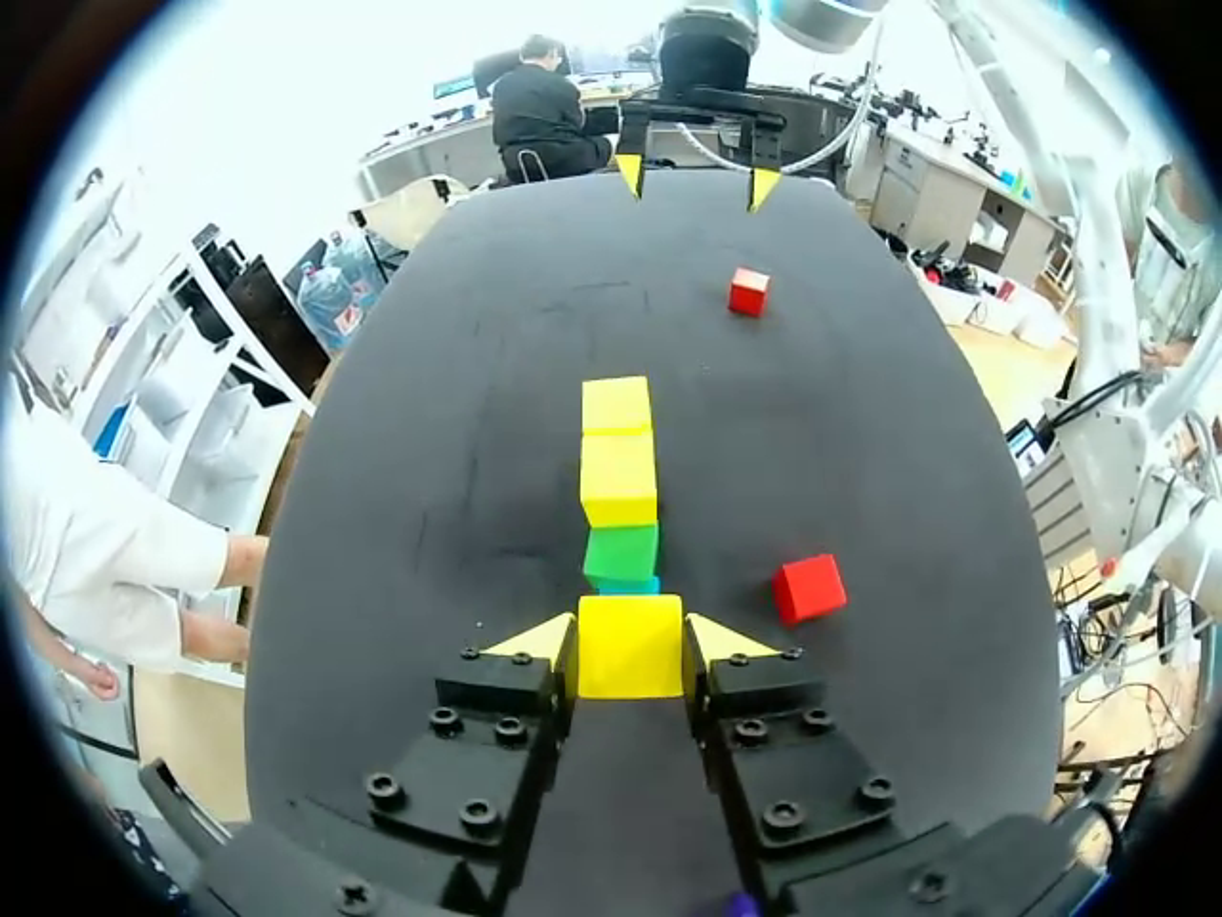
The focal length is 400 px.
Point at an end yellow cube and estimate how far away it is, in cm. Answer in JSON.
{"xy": [613, 402], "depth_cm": 18.1}
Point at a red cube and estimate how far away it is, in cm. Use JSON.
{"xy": [808, 587], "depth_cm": 18.9}
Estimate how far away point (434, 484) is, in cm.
27.2
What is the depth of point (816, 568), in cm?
19.4
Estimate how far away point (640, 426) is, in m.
0.173
